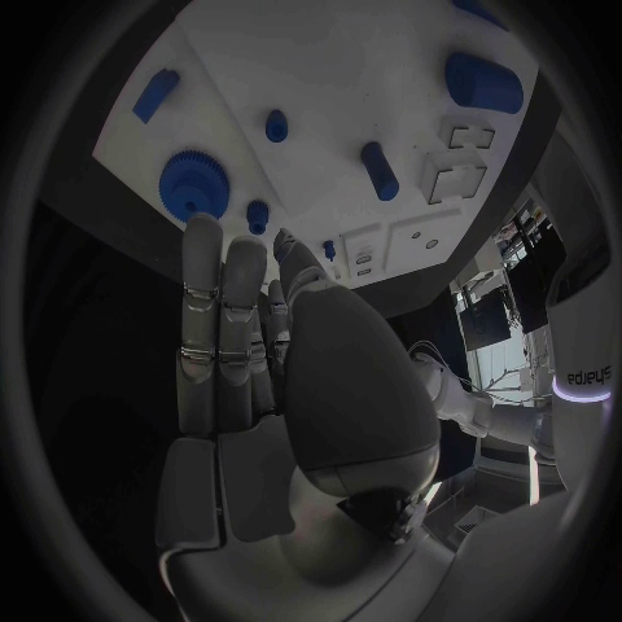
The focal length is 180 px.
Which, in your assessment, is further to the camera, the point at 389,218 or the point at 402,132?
the point at 389,218

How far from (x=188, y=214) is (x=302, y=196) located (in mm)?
101

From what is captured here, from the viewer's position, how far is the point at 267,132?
0.258 ft

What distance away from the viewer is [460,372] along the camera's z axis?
1.056 meters

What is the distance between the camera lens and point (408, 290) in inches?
17.18

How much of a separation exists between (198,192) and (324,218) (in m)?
0.130

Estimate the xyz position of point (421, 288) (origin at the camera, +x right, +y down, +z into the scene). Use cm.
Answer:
(33.0, -5.0, 43.5)

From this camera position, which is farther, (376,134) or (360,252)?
(360,252)

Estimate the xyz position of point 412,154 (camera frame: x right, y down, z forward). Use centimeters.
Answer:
(9.8, -11.6, 11.9)

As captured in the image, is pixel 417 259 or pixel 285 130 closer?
pixel 285 130

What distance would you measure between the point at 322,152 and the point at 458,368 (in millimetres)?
1626

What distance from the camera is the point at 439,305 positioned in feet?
4.011

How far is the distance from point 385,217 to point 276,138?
0.160 m

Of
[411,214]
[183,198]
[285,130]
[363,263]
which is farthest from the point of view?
[363,263]

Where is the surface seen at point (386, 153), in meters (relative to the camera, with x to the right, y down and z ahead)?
(0.064, -0.101, 0.109)

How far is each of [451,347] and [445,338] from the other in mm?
87

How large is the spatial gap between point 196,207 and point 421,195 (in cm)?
23.5

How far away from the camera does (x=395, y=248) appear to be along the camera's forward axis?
0.240 metres

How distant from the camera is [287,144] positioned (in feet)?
0.324

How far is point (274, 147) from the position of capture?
3.88 inches

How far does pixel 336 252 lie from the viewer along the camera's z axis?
24.3 centimetres

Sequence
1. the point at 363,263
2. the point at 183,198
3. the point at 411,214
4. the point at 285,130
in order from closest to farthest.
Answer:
the point at 285,130, the point at 183,198, the point at 411,214, the point at 363,263

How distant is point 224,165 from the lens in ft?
0.366
